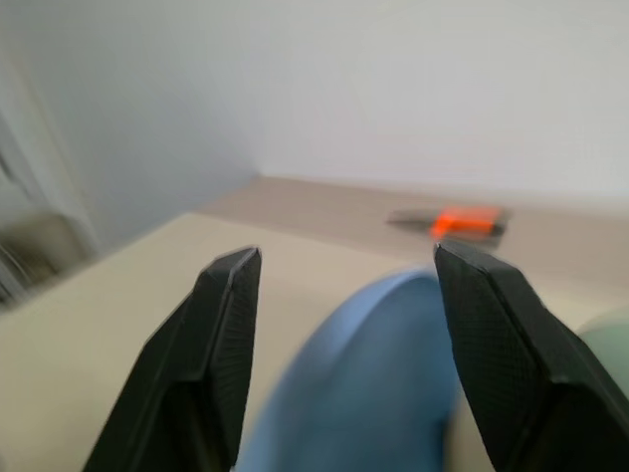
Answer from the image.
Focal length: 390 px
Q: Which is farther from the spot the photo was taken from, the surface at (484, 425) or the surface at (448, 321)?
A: The surface at (448, 321)
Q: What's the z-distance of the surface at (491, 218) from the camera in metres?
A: About 0.534 m
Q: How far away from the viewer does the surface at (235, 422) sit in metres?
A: About 0.069 m
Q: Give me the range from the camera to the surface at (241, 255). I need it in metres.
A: About 0.087 m
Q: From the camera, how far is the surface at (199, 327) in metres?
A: About 0.064 m
